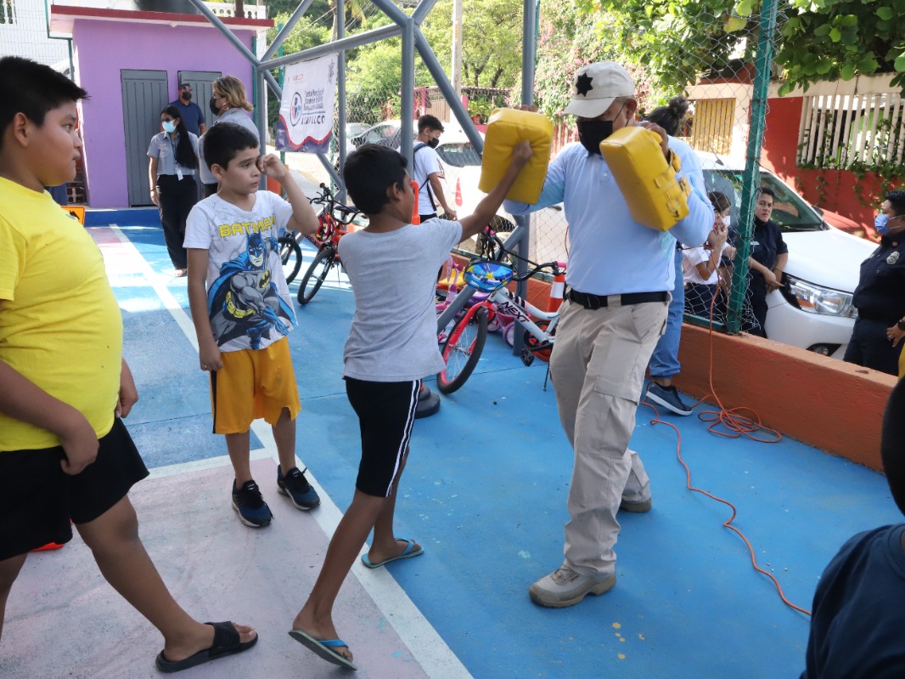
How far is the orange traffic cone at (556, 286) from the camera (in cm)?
515.2
